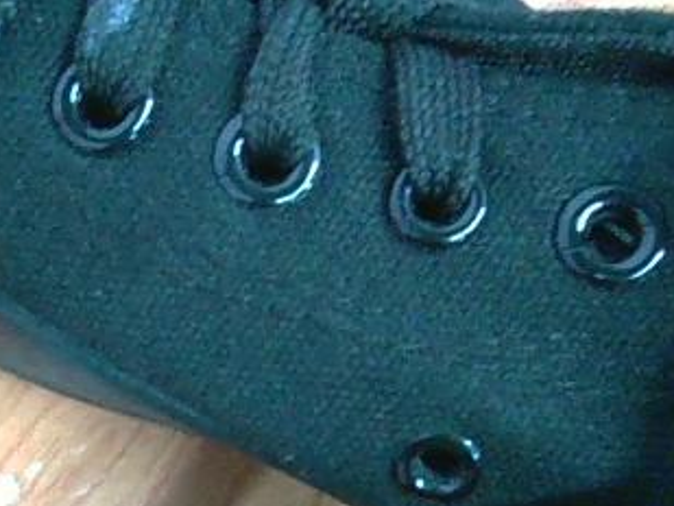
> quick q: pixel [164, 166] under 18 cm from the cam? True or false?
true
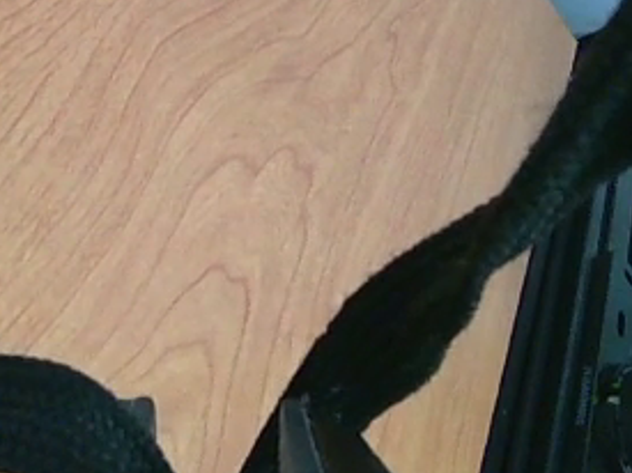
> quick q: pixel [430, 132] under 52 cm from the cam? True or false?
true
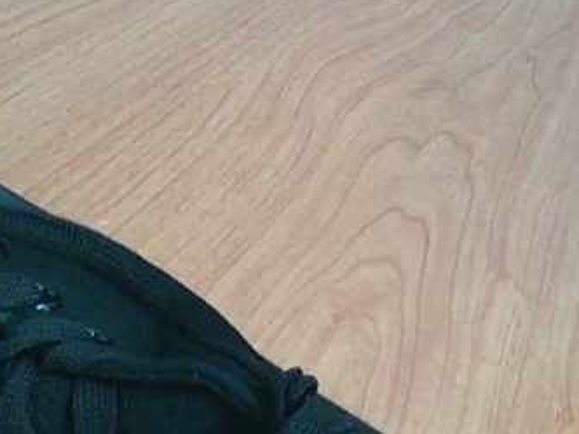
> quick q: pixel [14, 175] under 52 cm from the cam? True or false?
true
